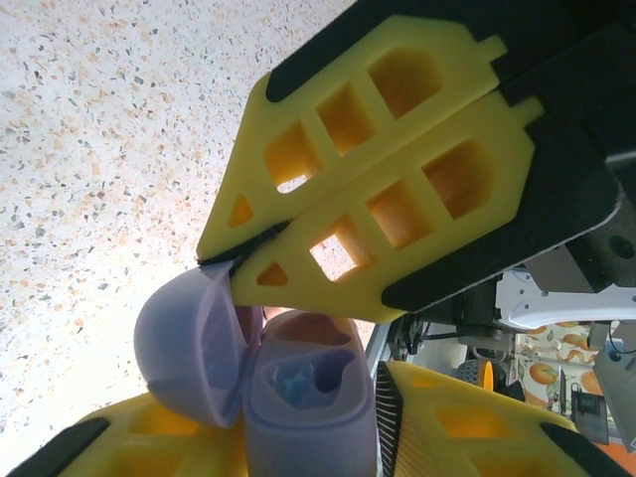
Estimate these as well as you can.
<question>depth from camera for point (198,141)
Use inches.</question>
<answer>8.5 inches.</answer>
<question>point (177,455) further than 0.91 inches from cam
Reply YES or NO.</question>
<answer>YES.</answer>
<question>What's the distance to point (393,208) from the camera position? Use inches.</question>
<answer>2.8 inches.</answer>
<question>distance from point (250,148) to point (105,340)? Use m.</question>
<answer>0.145 meters.</answer>
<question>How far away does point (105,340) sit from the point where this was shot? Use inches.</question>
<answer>6.8 inches.</answer>
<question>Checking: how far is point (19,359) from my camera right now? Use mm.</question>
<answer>144 millimeters.</answer>
